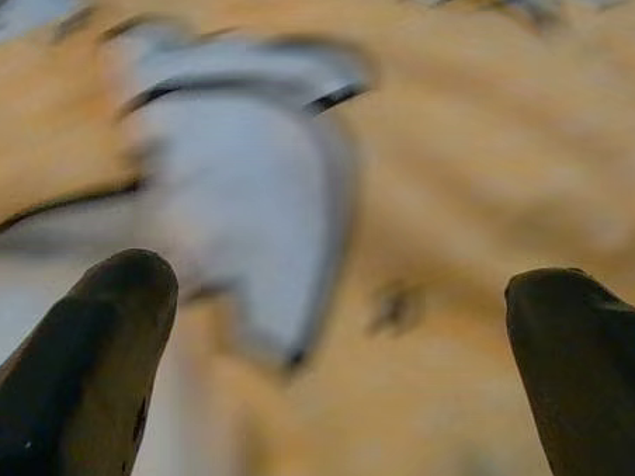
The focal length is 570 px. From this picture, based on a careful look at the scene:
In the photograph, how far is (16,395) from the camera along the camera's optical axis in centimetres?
6.0

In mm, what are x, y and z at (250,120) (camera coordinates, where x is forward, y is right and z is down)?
(225, -26, -46)

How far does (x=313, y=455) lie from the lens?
0.182 metres

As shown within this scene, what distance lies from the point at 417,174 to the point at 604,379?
16.3 cm

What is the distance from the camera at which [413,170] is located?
229 mm

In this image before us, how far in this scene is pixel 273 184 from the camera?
219mm

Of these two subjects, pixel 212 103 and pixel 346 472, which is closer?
pixel 346 472

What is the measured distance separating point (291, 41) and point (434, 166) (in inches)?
3.22

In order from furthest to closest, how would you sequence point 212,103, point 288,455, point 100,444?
point 212,103
point 288,455
point 100,444

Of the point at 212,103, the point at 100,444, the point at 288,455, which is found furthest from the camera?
the point at 212,103

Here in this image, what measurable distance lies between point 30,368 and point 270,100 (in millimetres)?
181

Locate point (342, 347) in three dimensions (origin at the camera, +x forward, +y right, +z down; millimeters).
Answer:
(207, 9, 40)

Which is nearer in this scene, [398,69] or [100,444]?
[100,444]

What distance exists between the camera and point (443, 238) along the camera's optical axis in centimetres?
22.6

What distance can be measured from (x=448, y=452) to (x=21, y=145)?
0.209 m

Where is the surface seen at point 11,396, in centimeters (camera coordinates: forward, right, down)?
(6.0, -3.3, 1.7)

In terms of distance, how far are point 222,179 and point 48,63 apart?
0.127 m

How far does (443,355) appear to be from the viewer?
21.6 cm

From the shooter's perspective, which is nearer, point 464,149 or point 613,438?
point 613,438

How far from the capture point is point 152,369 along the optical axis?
0.304 ft

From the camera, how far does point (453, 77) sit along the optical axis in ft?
0.799

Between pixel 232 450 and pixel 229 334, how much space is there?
3.8 cm

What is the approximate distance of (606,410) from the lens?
7.1 centimetres
